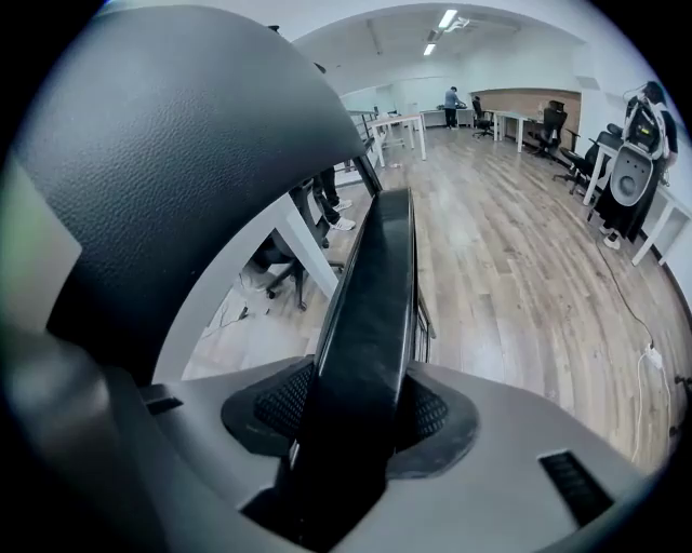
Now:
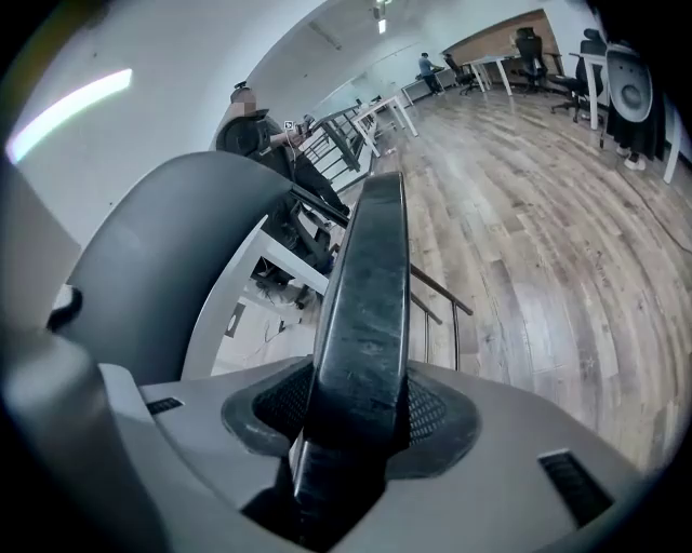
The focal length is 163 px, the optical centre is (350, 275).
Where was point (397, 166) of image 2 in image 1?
[400, 182]
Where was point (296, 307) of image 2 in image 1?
[266, 295]
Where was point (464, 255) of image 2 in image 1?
[456, 282]
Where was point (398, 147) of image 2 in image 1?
[404, 164]
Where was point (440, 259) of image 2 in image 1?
[434, 281]
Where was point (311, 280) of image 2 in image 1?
[321, 271]
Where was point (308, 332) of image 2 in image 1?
[276, 324]
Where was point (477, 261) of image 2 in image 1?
[467, 291]
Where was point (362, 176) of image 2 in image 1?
[363, 180]
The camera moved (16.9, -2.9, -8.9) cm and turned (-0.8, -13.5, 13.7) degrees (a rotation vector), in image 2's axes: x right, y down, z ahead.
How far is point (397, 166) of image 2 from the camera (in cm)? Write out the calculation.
Match in image 1: (400, 182)
Lens distortion: too large to triangulate
Depth by eye: about 176.9 cm
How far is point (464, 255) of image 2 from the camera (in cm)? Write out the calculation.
Match in image 1: (456, 282)
Lens distortion: too large to triangulate
Depth by eye: about 76.2 cm
